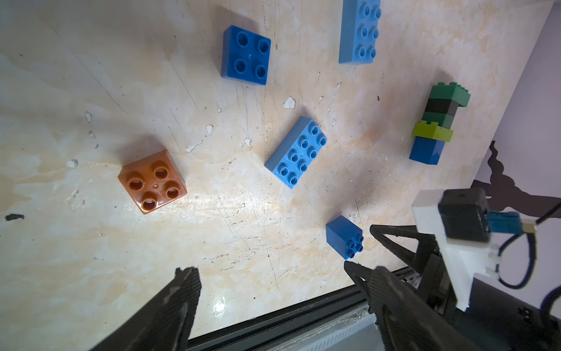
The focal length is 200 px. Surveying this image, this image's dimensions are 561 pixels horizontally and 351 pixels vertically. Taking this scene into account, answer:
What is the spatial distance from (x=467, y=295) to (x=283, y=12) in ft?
0.923

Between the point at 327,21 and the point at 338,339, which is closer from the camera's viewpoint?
the point at 327,21

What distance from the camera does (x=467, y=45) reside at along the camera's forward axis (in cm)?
33.4

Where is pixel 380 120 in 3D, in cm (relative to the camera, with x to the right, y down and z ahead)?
(13.7, -6.3, 27.4)

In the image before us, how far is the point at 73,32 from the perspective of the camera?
11.1 cm

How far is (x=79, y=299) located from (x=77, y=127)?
0.126m

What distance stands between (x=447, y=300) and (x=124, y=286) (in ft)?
0.935

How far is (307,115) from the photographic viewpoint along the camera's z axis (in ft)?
0.689

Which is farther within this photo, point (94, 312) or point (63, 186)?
point (94, 312)

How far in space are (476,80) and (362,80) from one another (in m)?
0.338

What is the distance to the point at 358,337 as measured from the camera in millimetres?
458

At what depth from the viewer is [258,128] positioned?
185 mm

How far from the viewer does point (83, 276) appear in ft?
0.488

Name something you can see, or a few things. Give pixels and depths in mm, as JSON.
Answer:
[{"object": "blue square brick", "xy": [245, 55], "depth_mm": 142}, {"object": "brown square brick", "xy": [152, 182], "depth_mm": 137}, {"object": "light blue oblong brick", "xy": [296, 152], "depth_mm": 192}]

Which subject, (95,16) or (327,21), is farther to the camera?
(327,21)

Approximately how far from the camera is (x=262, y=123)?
0.611 feet

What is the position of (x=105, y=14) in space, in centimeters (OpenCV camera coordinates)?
(-10.4, -8.5, 11.5)

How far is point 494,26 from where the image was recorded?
36.3 centimetres
